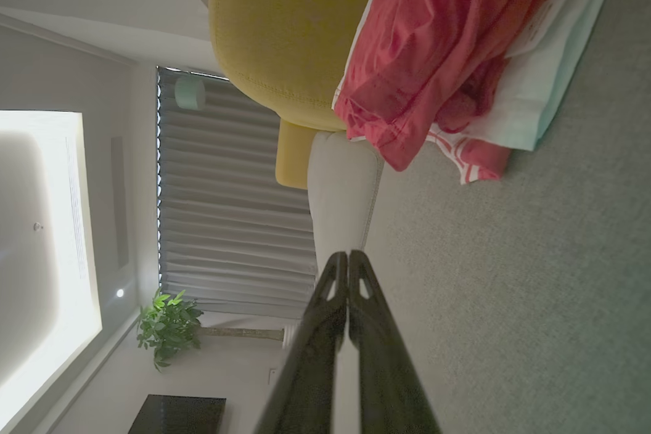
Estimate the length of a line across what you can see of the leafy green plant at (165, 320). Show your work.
Physical size ≈ 67.0 cm
Edges: (153, 299), (182, 349)
Size in the image = √((182 - 153)² + (349 - 299)²) = 58 px
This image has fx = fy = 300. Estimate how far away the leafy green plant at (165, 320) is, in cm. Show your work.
Distance from the camera = focal length × physical size / size in the image = 300 × 67.0 / 58 = 346.6 cm
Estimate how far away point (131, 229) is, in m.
3.585
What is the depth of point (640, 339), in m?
0.105
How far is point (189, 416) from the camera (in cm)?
271.3
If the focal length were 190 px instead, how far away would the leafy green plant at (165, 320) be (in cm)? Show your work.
Distance from the camera = focal length × physical size / size in the image = 190 × 67.0 / 58 = 219.5 cm
